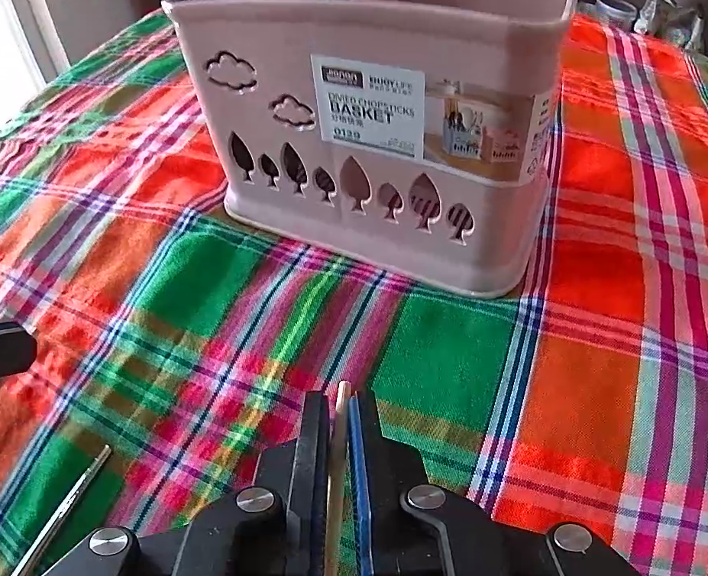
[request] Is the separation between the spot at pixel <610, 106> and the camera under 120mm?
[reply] nope
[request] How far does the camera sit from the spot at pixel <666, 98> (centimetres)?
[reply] Close to 28.2cm.
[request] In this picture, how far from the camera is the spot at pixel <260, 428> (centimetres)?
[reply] Roughly 15.3cm.
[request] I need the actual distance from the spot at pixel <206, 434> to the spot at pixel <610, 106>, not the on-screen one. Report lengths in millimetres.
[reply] About 309mm apart.
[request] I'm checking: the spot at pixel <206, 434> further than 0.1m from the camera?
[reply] yep
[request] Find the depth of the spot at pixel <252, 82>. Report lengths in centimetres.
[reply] Looks like 16.0cm.
